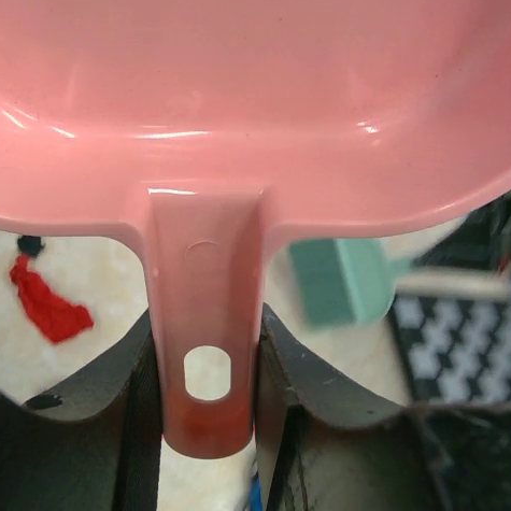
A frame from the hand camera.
What's the actual width across the handle @ [204, 246]?
(1) 0.025 metres
(2) 0.047 metres
(3) 0.013 metres
(4) 0.091 metres
Answer:
(1) 0.025 metres
Where along the depth axis is the handle @ [204, 246], counting from the camera?
(1) 0.035 metres
(2) 0.060 metres
(3) 0.102 metres
(4) 0.173 metres
Answer:
(3) 0.102 metres
Looking at this photo, what's the depth of the pink dustpan?
(1) 0.112 metres
(2) 0.058 metres
Answer:
(1) 0.112 metres
